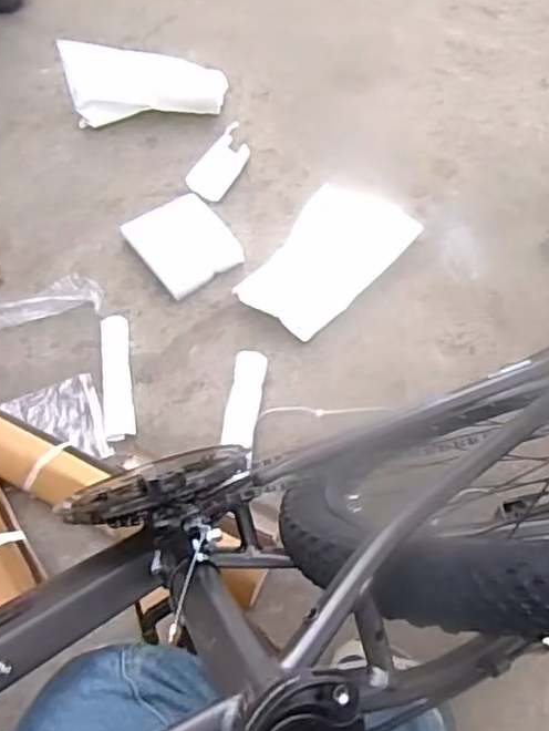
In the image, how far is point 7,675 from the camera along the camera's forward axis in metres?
0.488

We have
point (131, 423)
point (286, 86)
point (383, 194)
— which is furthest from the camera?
point (286, 86)

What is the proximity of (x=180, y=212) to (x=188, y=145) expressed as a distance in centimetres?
18.9

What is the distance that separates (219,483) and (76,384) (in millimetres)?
565

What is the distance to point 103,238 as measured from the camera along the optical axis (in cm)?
127.0

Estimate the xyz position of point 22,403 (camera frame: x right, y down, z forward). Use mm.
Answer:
(-388, 58, 1122)

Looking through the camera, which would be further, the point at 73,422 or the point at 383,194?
the point at 383,194

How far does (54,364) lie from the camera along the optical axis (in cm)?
115.7

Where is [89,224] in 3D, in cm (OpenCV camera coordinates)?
(-33.5, -25.9, 128.6)

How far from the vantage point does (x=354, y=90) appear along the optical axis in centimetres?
139.0

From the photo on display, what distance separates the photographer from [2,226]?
4.243 ft

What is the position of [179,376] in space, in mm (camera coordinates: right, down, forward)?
(-148, 15, 1126)

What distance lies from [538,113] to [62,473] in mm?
1130

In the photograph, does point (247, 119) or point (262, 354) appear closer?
point (262, 354)

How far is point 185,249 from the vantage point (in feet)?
4.038

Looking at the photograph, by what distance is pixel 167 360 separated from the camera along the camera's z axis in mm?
1138

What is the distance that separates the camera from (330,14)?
1.502 metres

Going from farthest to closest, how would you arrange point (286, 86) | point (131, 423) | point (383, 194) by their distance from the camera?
point (286, 86)
point (383, 194)
point (131, 423)

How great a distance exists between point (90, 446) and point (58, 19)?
1.040m

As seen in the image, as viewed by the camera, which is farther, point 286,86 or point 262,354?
point 286,86

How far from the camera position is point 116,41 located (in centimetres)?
151.0

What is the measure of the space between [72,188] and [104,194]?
6.5cm

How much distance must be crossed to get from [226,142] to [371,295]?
426mm
